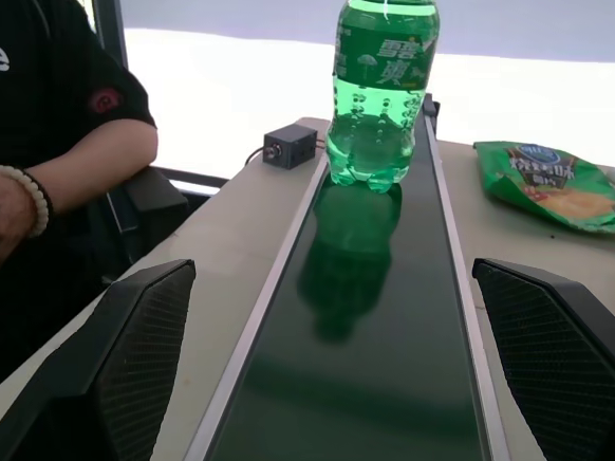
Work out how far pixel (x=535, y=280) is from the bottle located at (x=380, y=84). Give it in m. 0.211
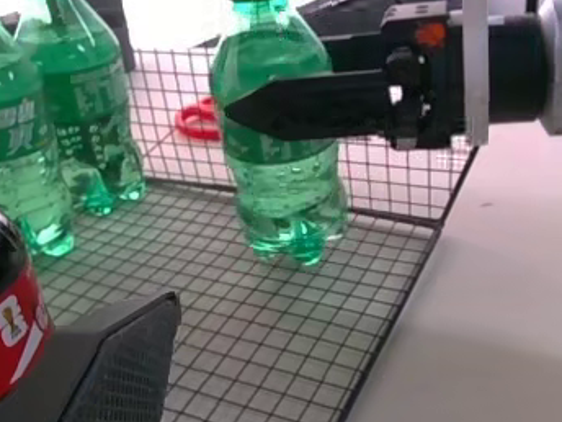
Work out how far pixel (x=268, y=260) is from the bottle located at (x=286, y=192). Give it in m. 0.058
